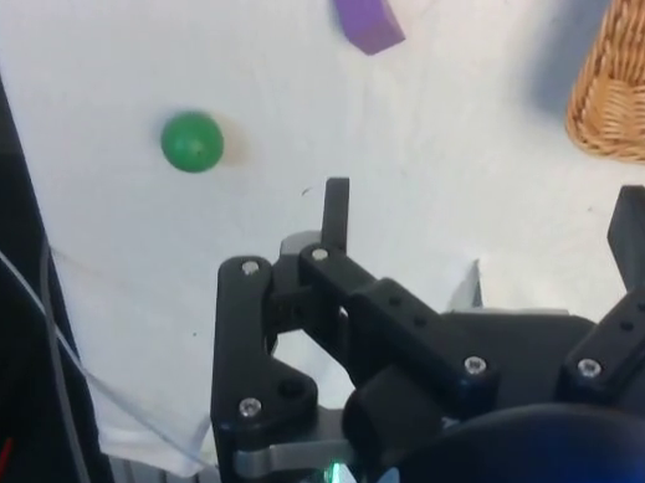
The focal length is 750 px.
the green ball @ (190, 140) - width: 4.4 centimetres
camera depth of the green ball @ (190, 140): 53.5 centimetres
straight-line distance the green ball @ (190, 140) to the block @ (369, 24): 15.3 centimetres
depth reading for the block @ (369, 24): 47.2 centimetres
